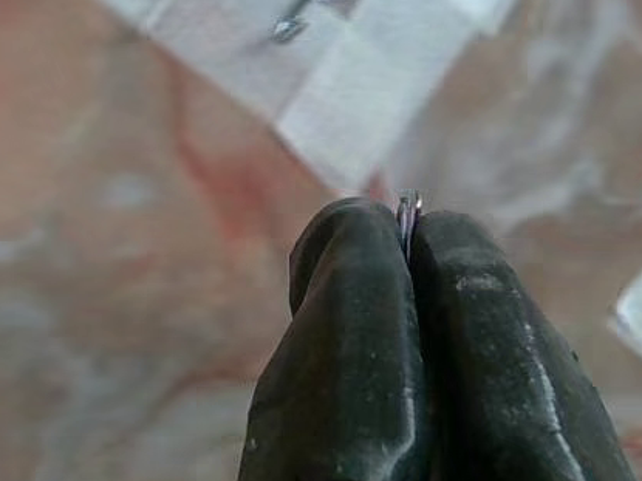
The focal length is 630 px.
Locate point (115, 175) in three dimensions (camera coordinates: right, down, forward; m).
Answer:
(-0.054, -0.017, 0.167)

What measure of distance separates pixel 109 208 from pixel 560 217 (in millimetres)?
146

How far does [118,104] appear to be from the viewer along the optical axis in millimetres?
158

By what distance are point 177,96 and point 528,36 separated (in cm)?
10.2

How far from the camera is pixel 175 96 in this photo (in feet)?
0.528

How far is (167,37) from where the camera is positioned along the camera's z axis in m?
0.153

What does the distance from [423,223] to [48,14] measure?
0.348 feet

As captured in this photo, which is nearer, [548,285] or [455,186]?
[455,186]

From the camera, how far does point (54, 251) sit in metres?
0.172

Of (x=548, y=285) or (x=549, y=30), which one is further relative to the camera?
(x=548, y=285)

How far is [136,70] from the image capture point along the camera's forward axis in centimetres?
15.5

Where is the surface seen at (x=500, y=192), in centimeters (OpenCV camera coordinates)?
(5.9, -1.6, 20.2)

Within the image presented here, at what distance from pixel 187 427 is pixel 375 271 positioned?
0.165 m

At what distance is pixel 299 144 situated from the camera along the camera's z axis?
0.177 m

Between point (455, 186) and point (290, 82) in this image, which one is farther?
point (455, 186)

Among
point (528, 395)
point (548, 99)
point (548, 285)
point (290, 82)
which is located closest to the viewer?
point (528, 395)

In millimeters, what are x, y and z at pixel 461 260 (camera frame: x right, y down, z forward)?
(17, 2, 75)

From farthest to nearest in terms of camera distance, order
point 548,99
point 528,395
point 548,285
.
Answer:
point 548,285
point 548,99
point 528,395

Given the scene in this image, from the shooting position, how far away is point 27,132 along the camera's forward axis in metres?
0.155

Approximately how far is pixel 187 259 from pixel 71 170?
0.134 ft

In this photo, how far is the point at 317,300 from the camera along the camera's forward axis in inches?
2.70

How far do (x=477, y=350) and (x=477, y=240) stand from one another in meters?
0.023

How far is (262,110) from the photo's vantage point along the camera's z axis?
0.169m
